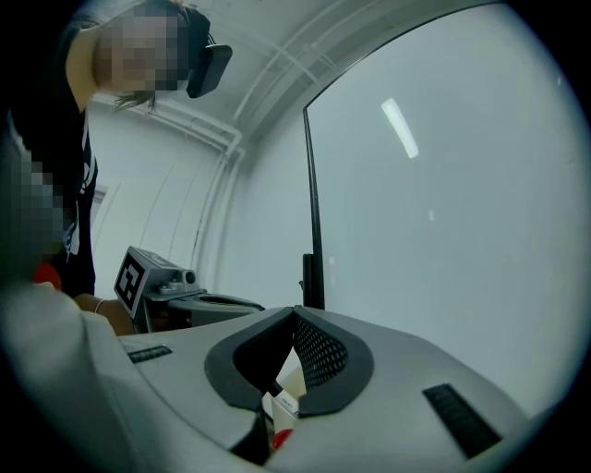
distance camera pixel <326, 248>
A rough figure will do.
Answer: approx. 24cm
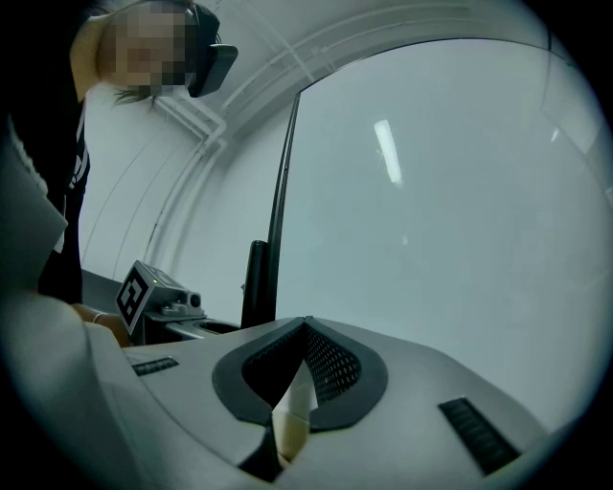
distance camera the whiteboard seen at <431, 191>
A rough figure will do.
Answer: approx. 10cm
